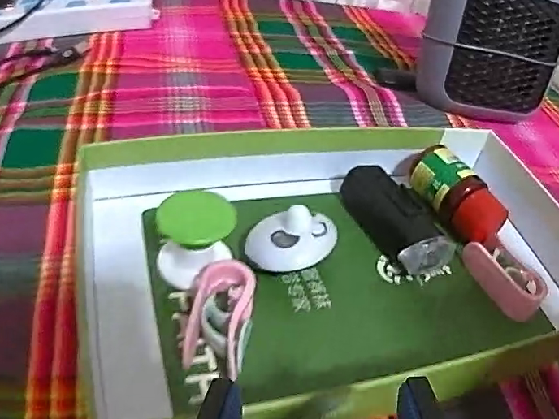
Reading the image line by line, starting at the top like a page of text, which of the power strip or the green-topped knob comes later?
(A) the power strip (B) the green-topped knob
(B)
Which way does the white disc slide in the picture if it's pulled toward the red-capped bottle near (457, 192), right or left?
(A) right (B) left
(A)
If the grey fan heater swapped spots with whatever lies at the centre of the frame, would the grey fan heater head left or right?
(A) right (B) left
(B)
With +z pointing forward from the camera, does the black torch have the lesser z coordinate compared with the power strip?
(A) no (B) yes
(B)
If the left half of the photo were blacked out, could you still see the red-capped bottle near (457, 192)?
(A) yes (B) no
(A)
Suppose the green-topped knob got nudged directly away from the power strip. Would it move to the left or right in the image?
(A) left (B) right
(B)
